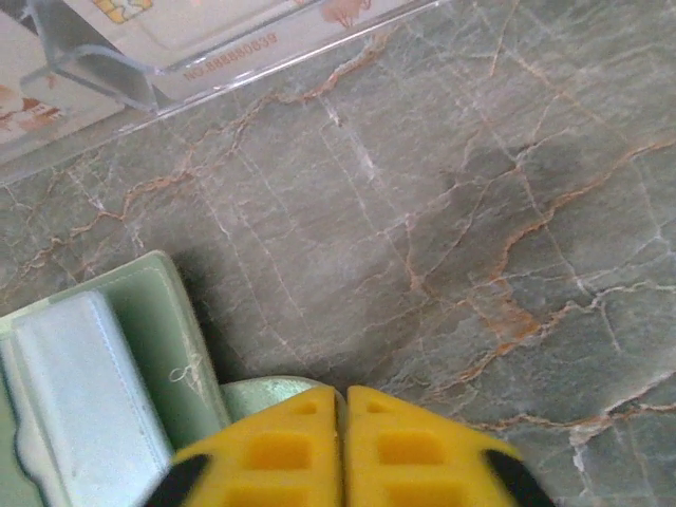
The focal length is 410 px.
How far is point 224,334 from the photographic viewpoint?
120mm

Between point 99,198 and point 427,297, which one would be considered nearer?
point 427,297

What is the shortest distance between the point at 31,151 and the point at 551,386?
6.75 inches

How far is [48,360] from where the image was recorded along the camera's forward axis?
113 mm

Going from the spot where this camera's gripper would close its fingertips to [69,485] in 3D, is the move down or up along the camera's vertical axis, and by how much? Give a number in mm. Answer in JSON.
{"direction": "down", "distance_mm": 32}

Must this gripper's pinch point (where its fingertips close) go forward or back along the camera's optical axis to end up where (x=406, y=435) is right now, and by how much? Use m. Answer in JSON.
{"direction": "back", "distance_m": 0.023}

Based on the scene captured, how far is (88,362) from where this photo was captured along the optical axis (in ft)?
0.357

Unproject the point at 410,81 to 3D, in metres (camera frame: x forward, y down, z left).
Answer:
(0.093, -0.038, -0.015)

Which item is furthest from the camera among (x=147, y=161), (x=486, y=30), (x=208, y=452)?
(x=147, y=161)

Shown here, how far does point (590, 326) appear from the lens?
0.286 feet

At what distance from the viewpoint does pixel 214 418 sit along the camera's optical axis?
10.8 cm

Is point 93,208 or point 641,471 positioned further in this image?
point 93,208

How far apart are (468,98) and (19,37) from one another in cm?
10.4

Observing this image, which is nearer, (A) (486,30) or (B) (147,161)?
(A) (486,30)

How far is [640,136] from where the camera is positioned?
80mm

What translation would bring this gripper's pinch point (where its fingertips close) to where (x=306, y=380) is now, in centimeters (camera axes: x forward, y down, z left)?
(1.8, 0.0, 1.0)

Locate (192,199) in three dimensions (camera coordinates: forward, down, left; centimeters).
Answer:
(11.8, -1.5, 4.3)

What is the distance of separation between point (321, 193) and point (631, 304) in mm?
72

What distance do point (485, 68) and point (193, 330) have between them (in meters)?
0.095

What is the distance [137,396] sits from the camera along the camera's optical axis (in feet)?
0.348

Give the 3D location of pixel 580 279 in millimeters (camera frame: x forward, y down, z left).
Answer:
(87, 6, -50)

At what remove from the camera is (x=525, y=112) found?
86mm

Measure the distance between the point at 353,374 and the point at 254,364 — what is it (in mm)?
30

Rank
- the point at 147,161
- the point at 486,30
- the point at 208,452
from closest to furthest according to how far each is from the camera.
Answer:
1. the point at 208,452
2. the point at 486,30
3. the point at 147,161

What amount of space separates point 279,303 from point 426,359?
4.1 cm

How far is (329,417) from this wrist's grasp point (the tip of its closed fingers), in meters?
0.019

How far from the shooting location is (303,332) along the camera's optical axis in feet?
0.365
